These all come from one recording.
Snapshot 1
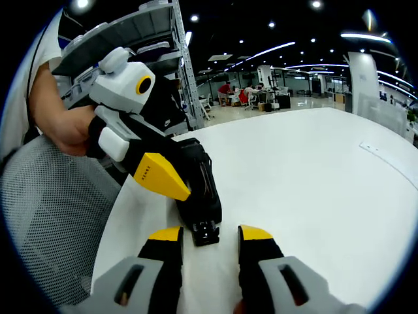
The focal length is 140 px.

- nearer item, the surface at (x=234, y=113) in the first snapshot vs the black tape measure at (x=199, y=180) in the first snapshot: the black tape measure at (x=199, y=180) in the first snapshot
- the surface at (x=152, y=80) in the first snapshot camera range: 150 mm
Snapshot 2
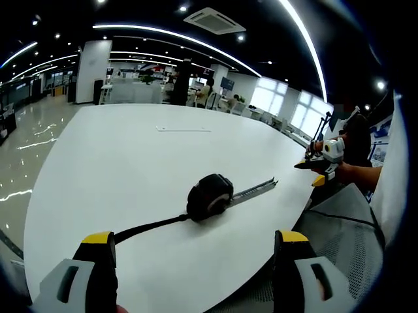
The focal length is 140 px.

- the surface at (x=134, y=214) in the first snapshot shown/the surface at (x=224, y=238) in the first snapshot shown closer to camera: the surface at (x=224, y=238) in the first snapshot shown
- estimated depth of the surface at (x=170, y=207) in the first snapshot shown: 184 mm
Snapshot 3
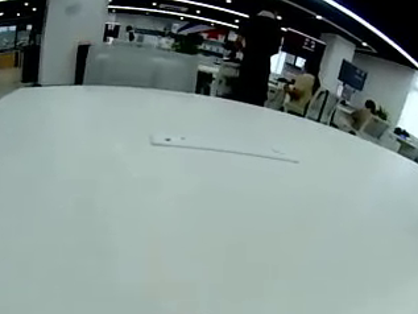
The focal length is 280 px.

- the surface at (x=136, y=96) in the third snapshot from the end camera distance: 141 mm
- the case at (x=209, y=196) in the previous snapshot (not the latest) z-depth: 221 mm
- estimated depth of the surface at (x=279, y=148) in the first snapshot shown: 274 mm
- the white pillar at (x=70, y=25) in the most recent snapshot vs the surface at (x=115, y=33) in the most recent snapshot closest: the white pillar at (x=70, y=25) in the most recent snapshot
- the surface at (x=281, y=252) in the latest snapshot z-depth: 271 mm
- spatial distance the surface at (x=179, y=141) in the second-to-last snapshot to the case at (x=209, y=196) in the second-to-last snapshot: 339 mm
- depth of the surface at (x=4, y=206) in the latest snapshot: 241 mm
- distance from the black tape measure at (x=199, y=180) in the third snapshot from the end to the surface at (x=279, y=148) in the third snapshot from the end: 222 mm
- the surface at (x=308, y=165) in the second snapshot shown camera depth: 363 mm
